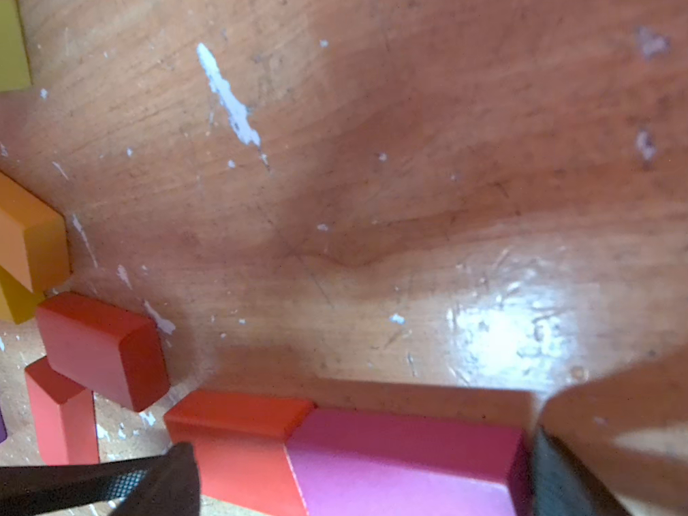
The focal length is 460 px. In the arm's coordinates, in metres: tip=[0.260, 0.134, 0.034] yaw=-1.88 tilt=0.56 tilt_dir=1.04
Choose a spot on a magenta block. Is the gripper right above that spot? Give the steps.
Magenta block: pixel (415, 495)
Spot straight below the gripper: (396, 428)
Offset right in the image ~ 0.008 m
Offset up in the image ~ -0.009 m
Image right, in the arm's axes = (cos(yaw), sin(yaw)) = (cos(-1.88), sin(-1.88)) = (-0.304, -0.953)
Image up, in the arm's axes = (-sin(yaw), cos(yaw)) = (0.953, -0.304)
Move = offset right * image right + offset up * image up = 0.008 * (-0.304, -0.953) + (-0.009) * (0.953, -0.304) = (-0.011, -0.005) m
New position = tip + move = (0.260, 0.134) + (-0.011, -0.005) = (0.249, 0.129) m
Length of the move = sqrt((-0.011)**2 + (-0.005)**2) = 0.012 m
Lined up (within 0.02 m)? 0.012 < 0.02, so yes
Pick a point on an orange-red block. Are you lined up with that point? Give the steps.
Orange-red block: pixel (242, 453)
Spot straight below the gripper: (396, 428)
Offset right in the image ~ -0.044 m
Offset up in the image ~ -0.026 m
Image right, in the arm's axes = (cos(yaw), sin(yaw)) = (cos(-1.88), sin(-1.88)) = (-0.304, -0.953)
Image up, in the arm's axes = (-sin(yaw), cos(yaw)) = (0.953, -0.304)
Move = offset right * image right + offset up * image up = -0.044 * (-0.304, -0.953) + (-0.026) * (0.953, -0.304) = (-0.011, 0.050) m
New position = tip + move = (0.260, 0.134) + (-0.011, 0.050) = (0.249, 0.184) m
Length of the move = sqrt((-0.011)**2 + 0.050**2) = 0.051 m
Lined up (within 0.02 m)? 0.051 >= 0.02, so no
